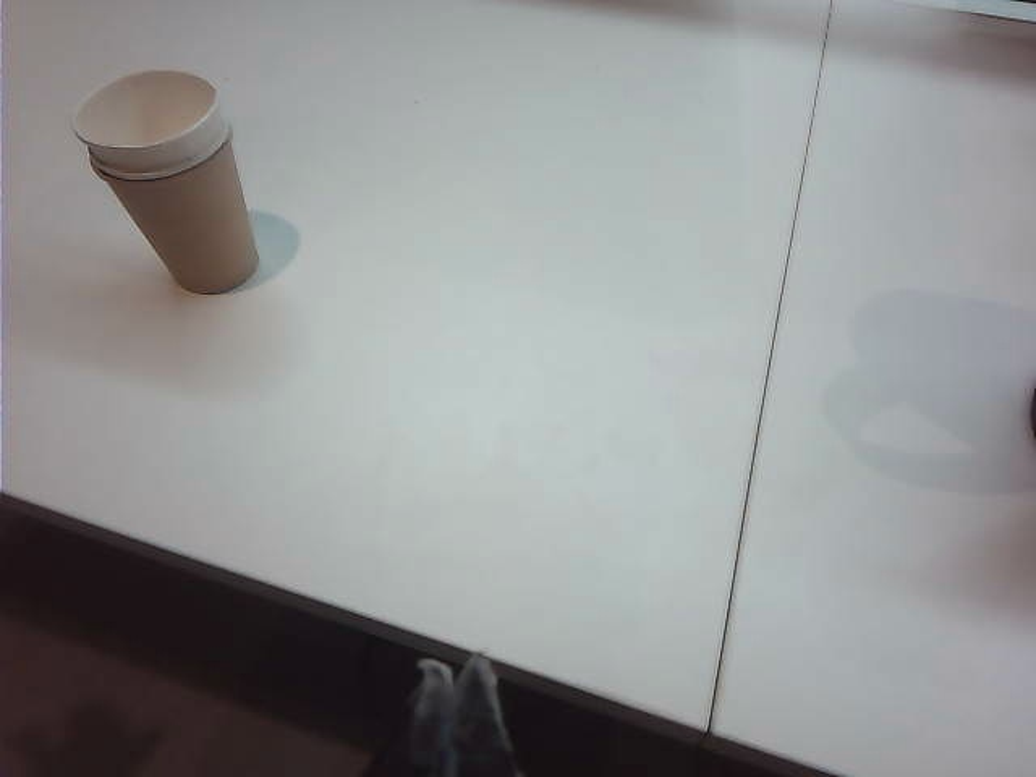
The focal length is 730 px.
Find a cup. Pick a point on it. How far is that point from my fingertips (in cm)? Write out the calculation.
Where the fingertips would meet: pixel (458, 672), depth ≈ 9.6 cm
Cup: pixel (185, 144), depth ≈ 38.0 cm
Forward = object depth − fingertip depth = 38.0 − 9.6 = 28.4 cm
Right of the fingertips ≈ -16.7 cm
Down from the fingertips ≈ -16.1 cm
Distance = √(forward² + right² + down²) = √(28.4² + (-16.7)² + (-16.1)²) = 36.7 cm
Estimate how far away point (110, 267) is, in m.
0.480
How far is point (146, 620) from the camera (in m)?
0.983
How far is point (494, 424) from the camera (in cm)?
40.6
